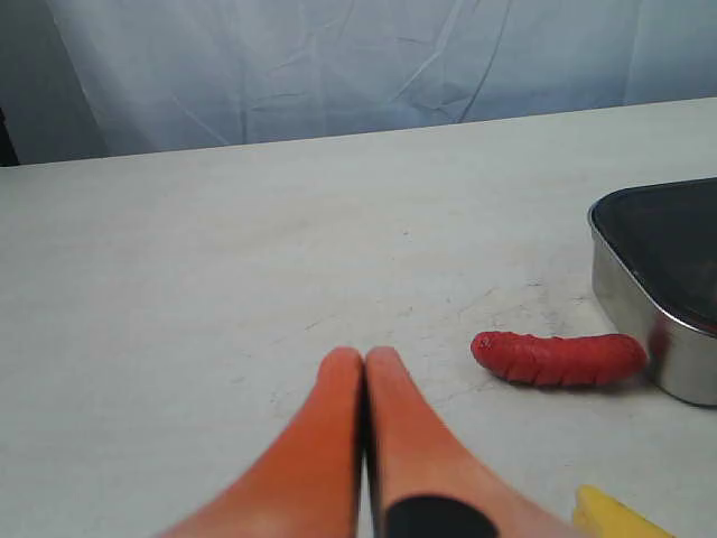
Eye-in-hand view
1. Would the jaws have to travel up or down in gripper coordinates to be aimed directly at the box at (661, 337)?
down
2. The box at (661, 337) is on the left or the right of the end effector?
right
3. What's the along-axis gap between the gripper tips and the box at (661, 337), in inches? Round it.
7
